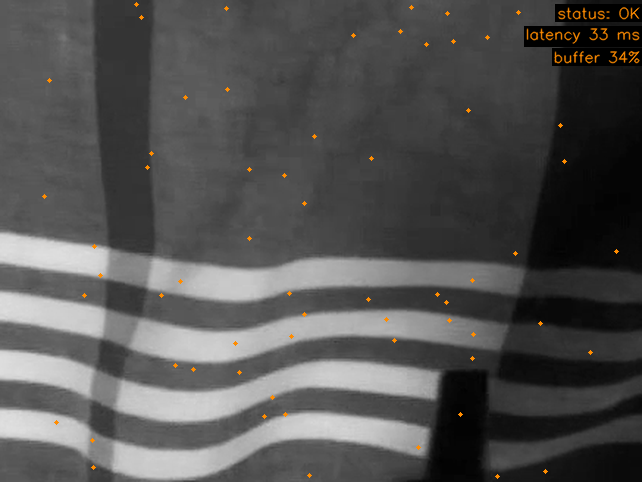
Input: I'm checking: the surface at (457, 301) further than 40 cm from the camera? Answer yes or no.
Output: No.
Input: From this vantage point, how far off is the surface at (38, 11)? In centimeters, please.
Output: Approximately 18.5 cm.
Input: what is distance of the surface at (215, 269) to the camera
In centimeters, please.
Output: Approximately 19.2 cm.
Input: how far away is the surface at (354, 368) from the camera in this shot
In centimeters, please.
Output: Approximately 19.7 cm.
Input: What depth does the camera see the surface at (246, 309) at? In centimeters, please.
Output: Approximately 19.3 cm.
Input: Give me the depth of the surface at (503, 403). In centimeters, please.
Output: Approximately 19.7 cm.
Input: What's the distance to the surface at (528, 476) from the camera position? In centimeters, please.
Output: Approximately 19.9 cm.
